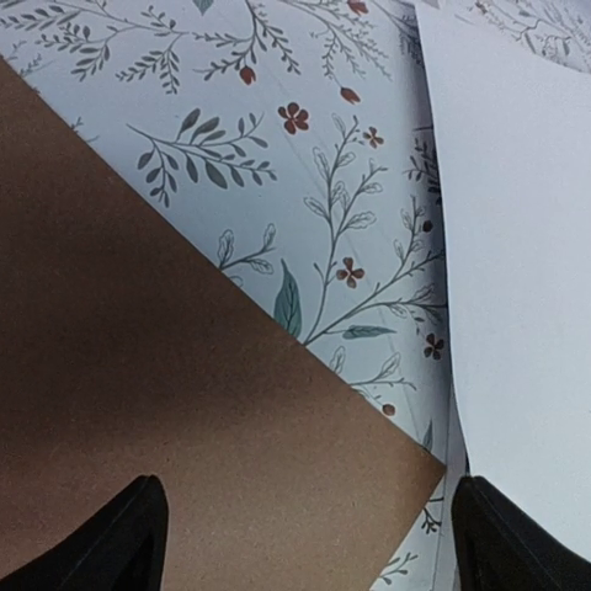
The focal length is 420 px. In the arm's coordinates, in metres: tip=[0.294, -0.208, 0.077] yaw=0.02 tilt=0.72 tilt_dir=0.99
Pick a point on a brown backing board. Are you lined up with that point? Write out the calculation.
Brown backing board: at (92, 357)
Spot straight below the gripper: (228, 440)
Error right in the image ~ -0.053 m
Error up in the image ~ 0.032 m
Image right, in the arm's axes = (cos(yaw), sin(yaw)) = (cos(0.02), sin(0.02)) = (1.000, 0.020)
Image up, in the arm's axes = (-sin(yaw), cos(yaw)) = (-0.020, 1.000)
Move = error right * image right + error up * image up = -0.053 * (1.000, 0.020) + 0.032 * (-0.020, 1.000) = (-0.054, 0.031) m
Target = tip + move = (0.294, -0.208) + (-0.054, 0.031) = (0.240, -0.177) m
Length of the move = sqrt((-0.054)**2 + 0.031**2) = 0.062 m
Lined up (within 0.02 m)? 0.062 >= 0.02, so no
